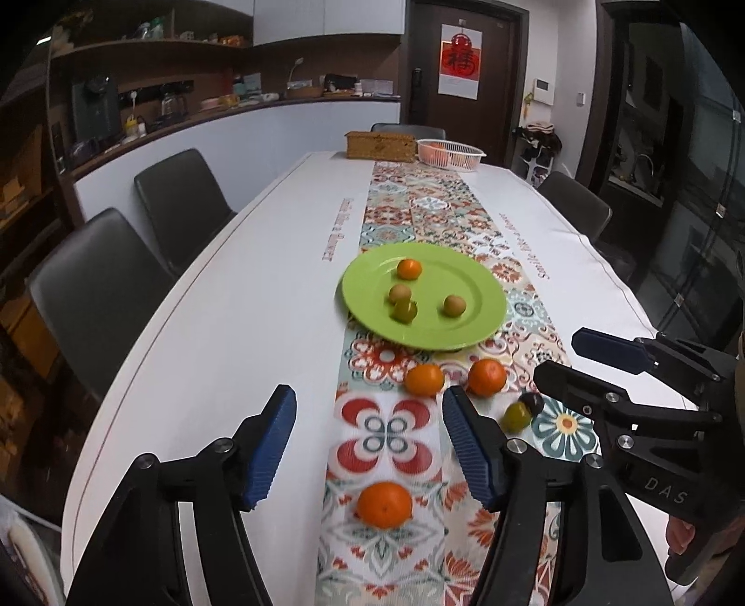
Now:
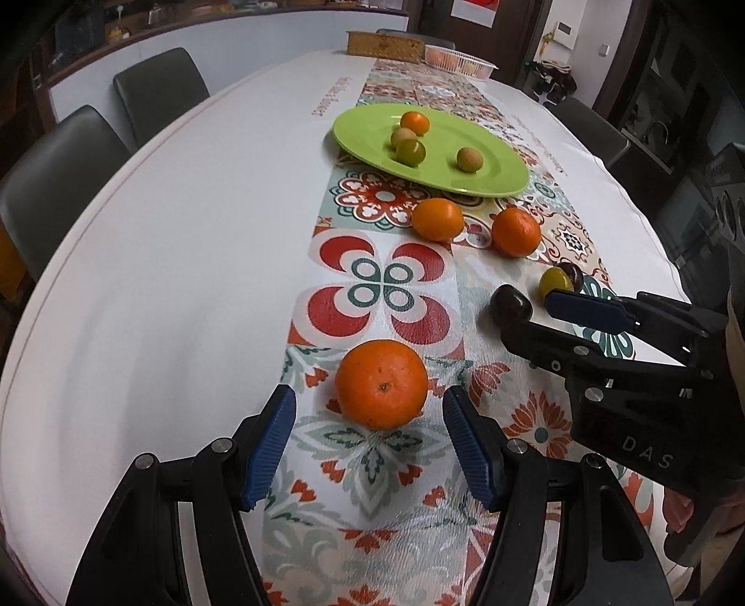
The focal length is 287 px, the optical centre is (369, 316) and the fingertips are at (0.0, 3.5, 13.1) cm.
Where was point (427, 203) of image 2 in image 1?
[416, 369]
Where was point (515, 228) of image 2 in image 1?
[484, 378]
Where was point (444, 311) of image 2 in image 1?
[428, 450]
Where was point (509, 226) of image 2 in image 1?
[480, 377]
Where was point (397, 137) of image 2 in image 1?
[394, 294]
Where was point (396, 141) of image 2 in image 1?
[393, 298]
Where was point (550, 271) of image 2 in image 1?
[513, 404]
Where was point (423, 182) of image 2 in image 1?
[414, 346]
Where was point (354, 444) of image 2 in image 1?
[370, 537]
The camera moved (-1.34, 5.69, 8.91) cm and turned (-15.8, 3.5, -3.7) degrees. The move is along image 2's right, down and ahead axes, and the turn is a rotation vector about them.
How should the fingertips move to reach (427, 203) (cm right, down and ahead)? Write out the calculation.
Match in image 1: (416, 369)
Lens distortion: too large to triangulate
Estimated depth ≈ 18.5 cm
Right of the camera ≈ 4.0 cm
Down from the camera ≈ -7.8 cm
Offset = (right, down, depth) − fingertips = (4.0, -7.8, 18.5) − (0.0, 3.5, 13.1) = (4.0, -11.3, 5.4) cm
Would closing now pinch that exact spot? no
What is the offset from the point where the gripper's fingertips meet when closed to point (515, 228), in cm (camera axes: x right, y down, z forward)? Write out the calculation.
Match in image 1: (484, 378)
Lens distortion: too large to triangulate
Estimated depth ≈ 18.1 cm
Right of the camera ≈ 10.5 cm
Down from the camera ≈ -6.4 cm
Offset = (right, down, depth) − fingertips = (10.5, -6.4, 18.1) − (0.0, 3.5, 13.1) = (10.5, -9.9, 5.0) cm
Would closing now pinch that exact spot? no
